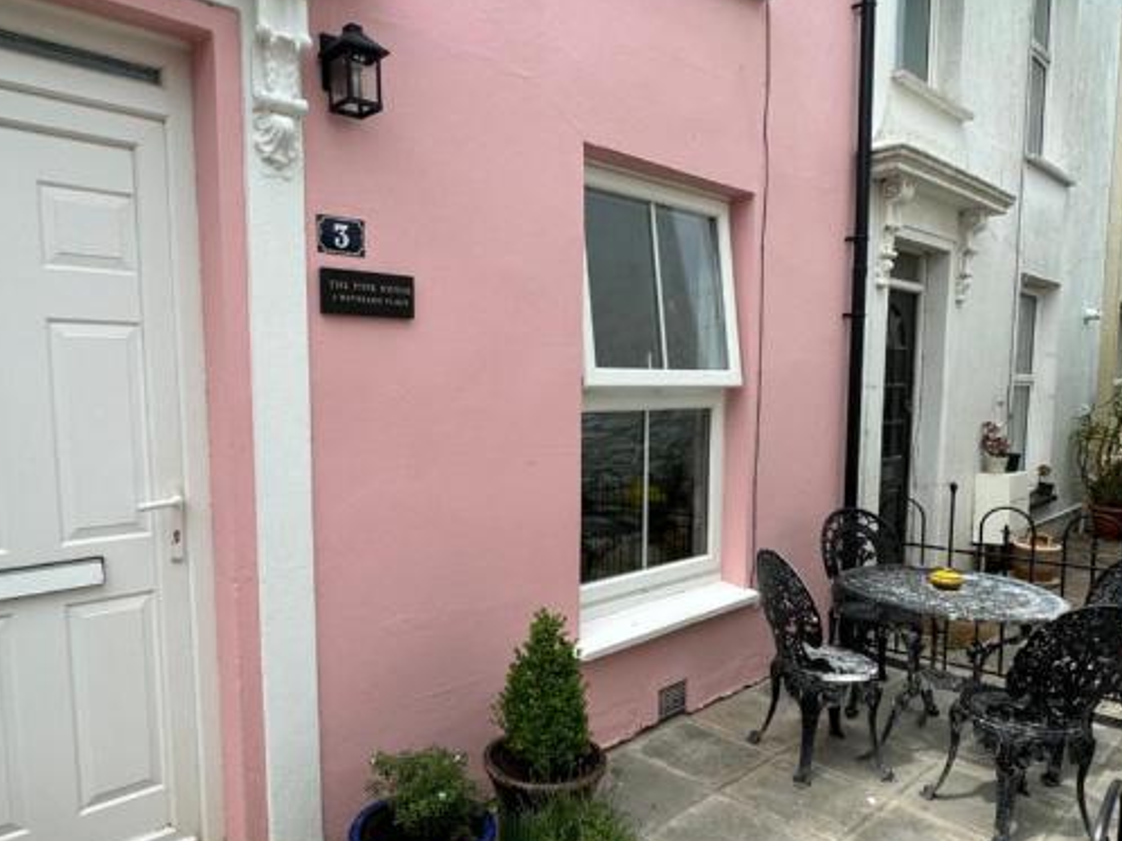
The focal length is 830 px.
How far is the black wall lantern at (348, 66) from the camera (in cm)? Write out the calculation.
Edge pixels: (353, 22), (353, 121)
True size ≈ 30.8 cm
Apparent size = 121 − 22 = 99 px
Depth = focal length × true size / apparent size = 830 × 30.8 / 99 = 258.2 cm
